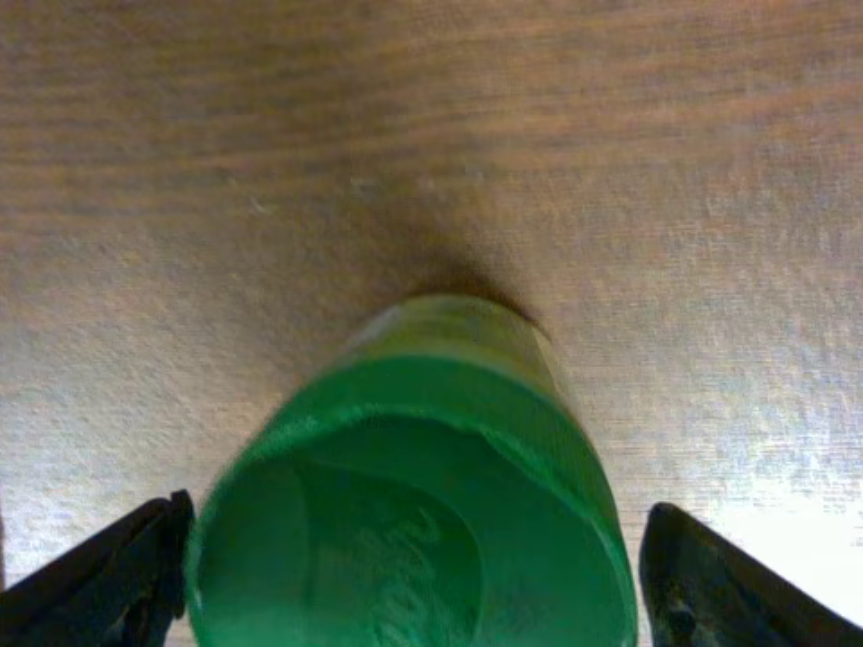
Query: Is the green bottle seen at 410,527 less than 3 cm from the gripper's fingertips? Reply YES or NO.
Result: YES
